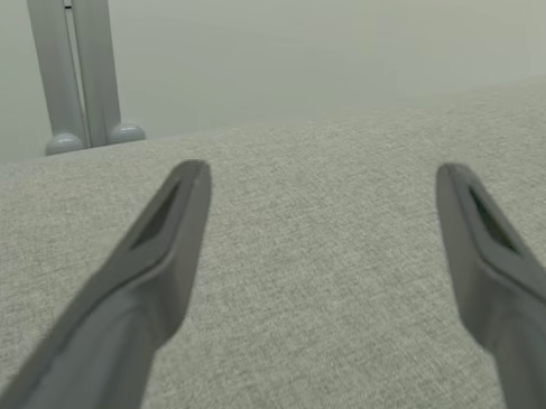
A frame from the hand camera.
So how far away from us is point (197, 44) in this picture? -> 63.1 centimeters
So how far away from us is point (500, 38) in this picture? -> 83.1 centimeters
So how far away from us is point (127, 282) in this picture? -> 7.7 centimeters
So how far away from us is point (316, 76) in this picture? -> 72.3 centimeters
